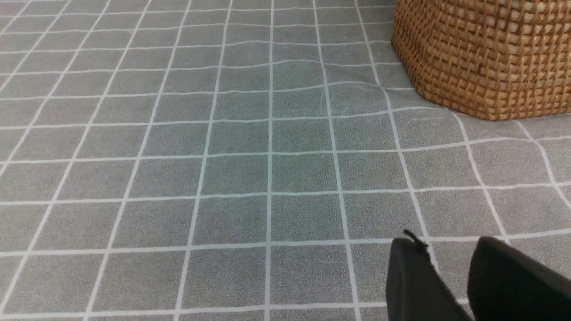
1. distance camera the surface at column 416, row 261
9.7 cm.
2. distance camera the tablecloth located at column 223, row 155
28.9 cm.
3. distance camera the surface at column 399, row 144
29.3 cm.
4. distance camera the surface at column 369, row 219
24.8 cm.
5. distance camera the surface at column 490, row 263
10.6 cm.
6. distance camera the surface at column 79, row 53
39.7 cm.
